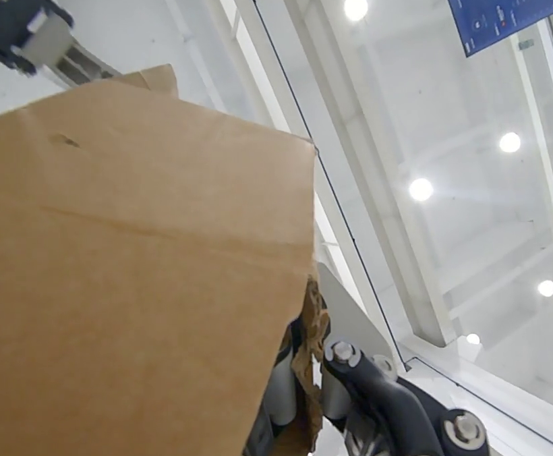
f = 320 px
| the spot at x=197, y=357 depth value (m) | 0.05 |
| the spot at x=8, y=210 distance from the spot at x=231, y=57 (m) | 5.08 |
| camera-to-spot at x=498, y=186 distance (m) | 4.56 |
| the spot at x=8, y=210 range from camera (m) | 0.07 |
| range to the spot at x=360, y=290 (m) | 4.36 |
